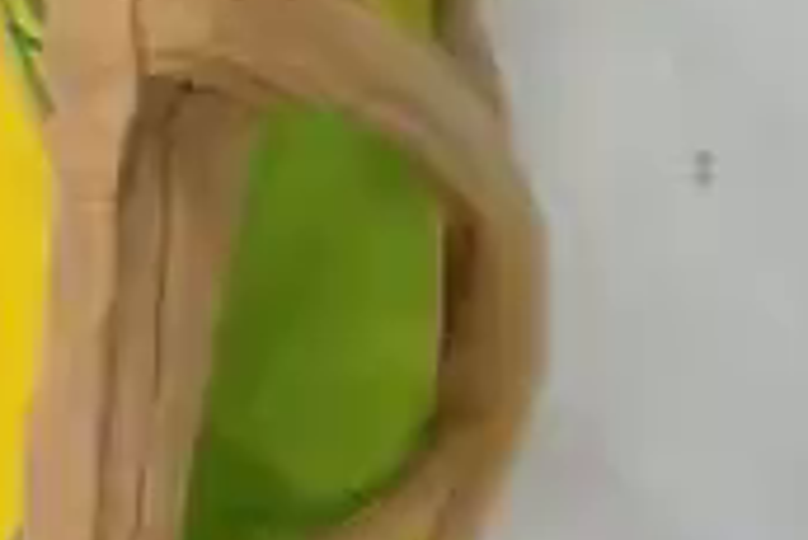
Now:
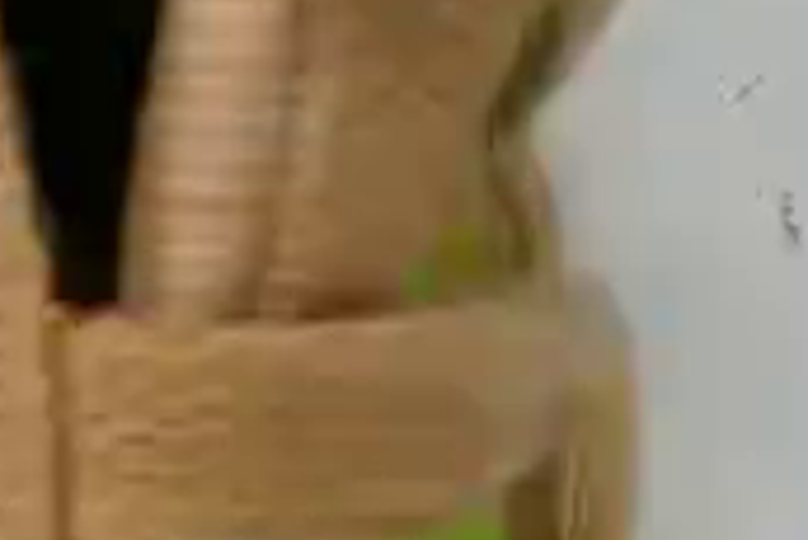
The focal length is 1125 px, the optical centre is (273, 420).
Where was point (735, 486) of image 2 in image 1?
[633, 390]
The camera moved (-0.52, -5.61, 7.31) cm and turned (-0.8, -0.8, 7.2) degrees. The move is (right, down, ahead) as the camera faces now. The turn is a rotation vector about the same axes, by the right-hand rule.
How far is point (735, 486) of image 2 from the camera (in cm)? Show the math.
Same point in image 1: (633, 390)
Lens distortion: small
Without the rotation = (633, 390) rotated by (0.8, 0.8, -7.2) degrees = (643, 328)
Shift in y = 328 - 486 = -158 px
Pixels from centre = 328 - 420 = -92 px
Depth = (focal length * move down - pixels from centre * move ahead) / shift = (1125 * (-5.61) - (-92) * 7.31) / (-158) = (-6311.25 - (-672.52)) / (-158) = -5638.73 / (-158) = 35.7 cm
